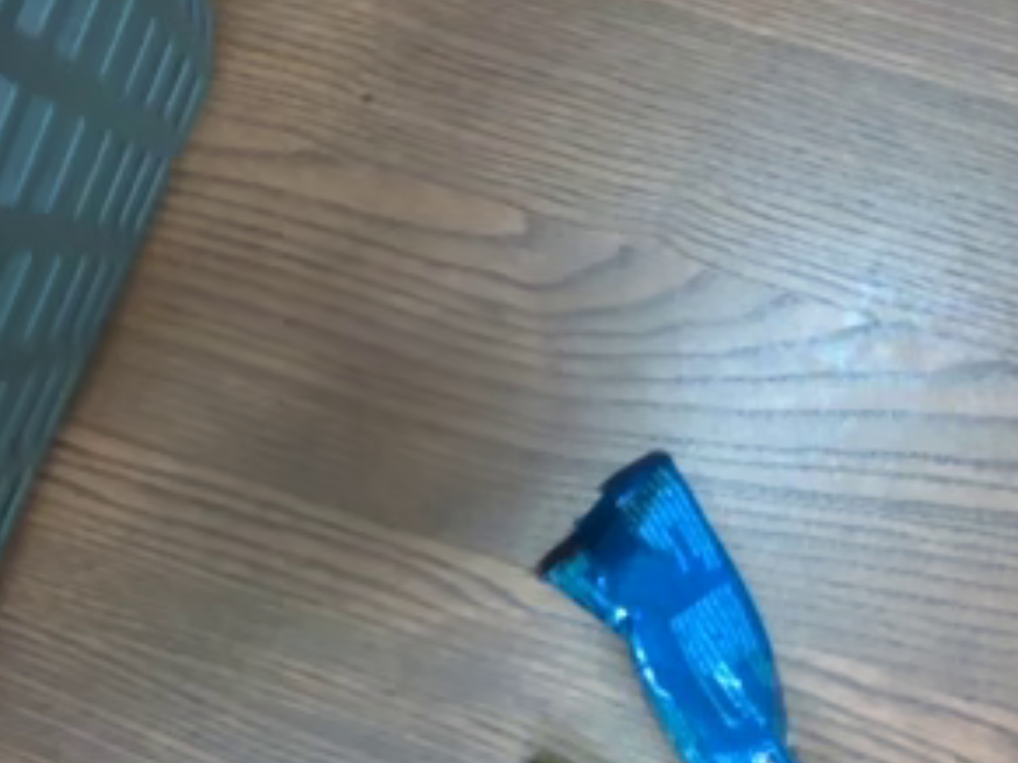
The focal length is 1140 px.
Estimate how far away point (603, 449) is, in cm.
41.2
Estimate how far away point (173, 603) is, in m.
0.411
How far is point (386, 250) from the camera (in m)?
0.422
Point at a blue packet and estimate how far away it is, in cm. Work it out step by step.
Position in the image: (641, 565)
Opposite edges: (658, 715), (768, 642)
Size in pixels = sqrt((768 - 658)**2 + (715 - 642)**2) = 132 px
Real size ~ 4.4 cm
Depth = focal length * real size / size in pixels = 1140 * 4.4 / 132 = 38.0 cm
